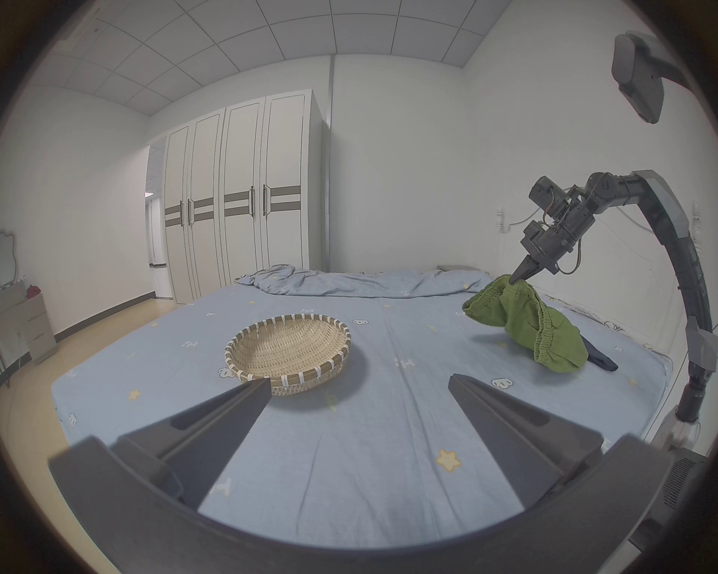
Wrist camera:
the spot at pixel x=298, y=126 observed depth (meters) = 1.16
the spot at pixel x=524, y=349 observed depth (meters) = 0.44
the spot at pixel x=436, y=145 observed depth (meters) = 1.61
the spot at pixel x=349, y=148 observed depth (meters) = 1.64
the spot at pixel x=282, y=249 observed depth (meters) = 1.41
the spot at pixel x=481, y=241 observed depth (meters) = 1.66
